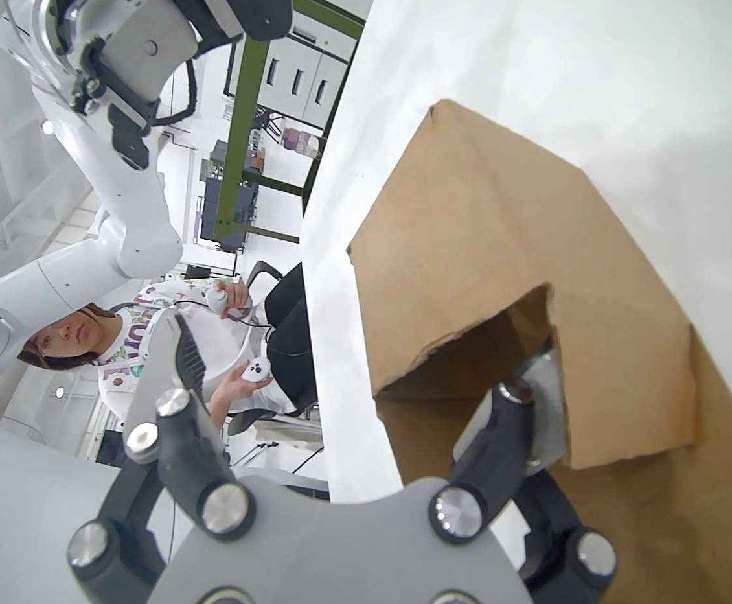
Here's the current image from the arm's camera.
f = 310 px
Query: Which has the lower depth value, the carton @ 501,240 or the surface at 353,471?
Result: The carton @ 501,240 is closest.
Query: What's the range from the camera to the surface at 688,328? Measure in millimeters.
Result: The depth is 92 mm.
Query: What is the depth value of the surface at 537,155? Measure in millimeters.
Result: About 110 mm.
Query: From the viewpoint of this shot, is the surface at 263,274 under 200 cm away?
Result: yes
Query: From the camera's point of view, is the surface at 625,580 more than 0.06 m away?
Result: yes
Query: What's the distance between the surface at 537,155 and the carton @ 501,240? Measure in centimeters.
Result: My estimate is 6.0 cm.
